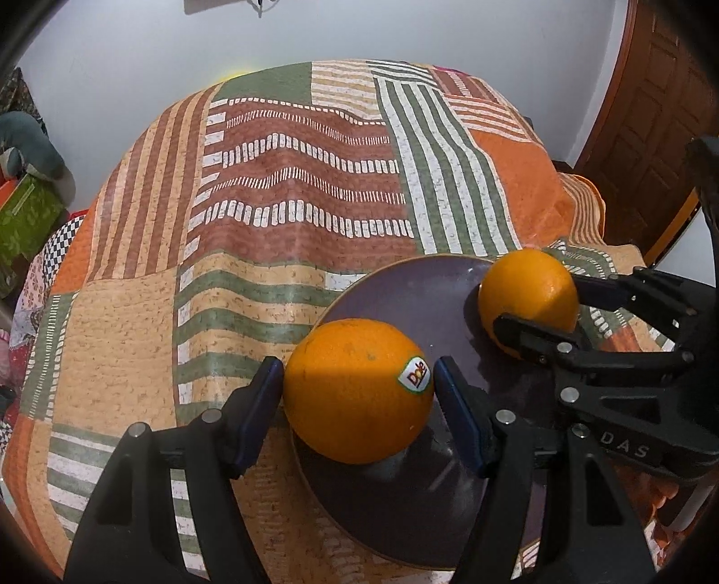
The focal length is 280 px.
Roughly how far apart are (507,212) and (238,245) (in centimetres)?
23.7

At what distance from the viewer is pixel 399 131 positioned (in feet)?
0.845

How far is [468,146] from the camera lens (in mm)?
261

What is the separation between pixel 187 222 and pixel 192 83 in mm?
944

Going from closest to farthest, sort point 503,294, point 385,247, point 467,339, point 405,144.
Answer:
1. point 503,294
2. point 467,339
3. point 385,247
4. point 405,144

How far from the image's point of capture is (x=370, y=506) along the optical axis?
4.06 inches

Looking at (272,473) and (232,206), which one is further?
(232,206)

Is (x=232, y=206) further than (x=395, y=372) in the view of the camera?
Yes

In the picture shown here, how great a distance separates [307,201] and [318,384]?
0.132 m

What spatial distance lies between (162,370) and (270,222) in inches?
4.82

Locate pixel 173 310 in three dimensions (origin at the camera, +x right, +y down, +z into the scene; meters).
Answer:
(-0.123, 0.013, 0.154)

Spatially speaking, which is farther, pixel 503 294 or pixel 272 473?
pixel 503 294

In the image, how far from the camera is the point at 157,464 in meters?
0.052

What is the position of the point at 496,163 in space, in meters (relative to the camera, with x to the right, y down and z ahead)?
(0.148, -0.139, 0.252)

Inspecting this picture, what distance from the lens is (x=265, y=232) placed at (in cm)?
17.4

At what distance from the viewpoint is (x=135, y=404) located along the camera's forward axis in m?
0.122

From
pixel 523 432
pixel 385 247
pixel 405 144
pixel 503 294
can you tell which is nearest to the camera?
pixel 523 432

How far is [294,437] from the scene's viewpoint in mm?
120

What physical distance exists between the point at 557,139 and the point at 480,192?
1.894 meters

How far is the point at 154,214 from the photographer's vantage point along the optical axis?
184 mm

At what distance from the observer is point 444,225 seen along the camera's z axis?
224 millimetres

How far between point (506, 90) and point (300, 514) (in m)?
1.620

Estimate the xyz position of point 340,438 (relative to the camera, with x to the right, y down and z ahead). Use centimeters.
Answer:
(-0.7, 5.6, 9.5)
